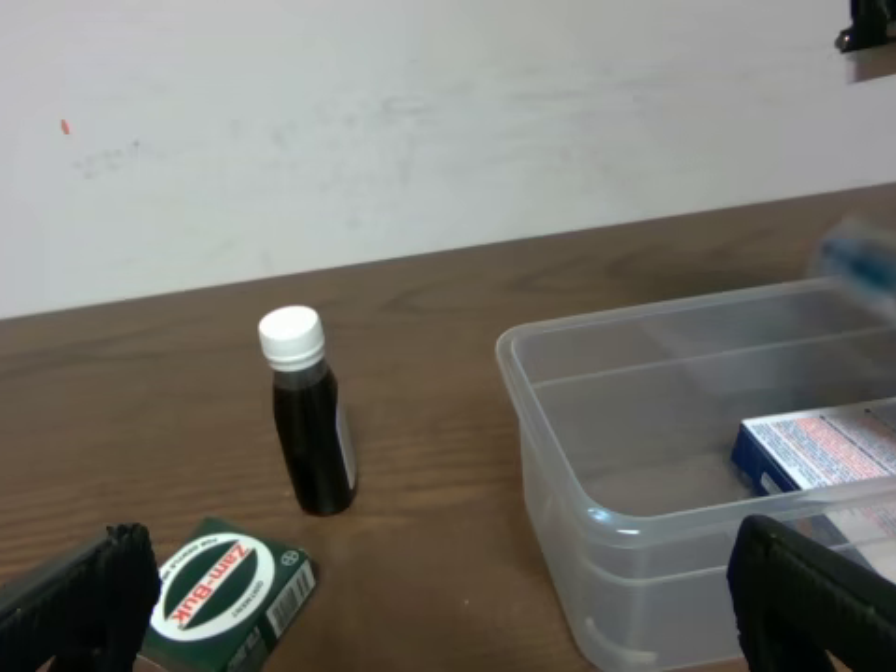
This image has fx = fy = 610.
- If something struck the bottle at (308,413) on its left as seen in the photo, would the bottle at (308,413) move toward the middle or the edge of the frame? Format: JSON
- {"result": "the middle"}
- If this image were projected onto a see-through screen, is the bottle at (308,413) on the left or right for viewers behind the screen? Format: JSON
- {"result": "right"}
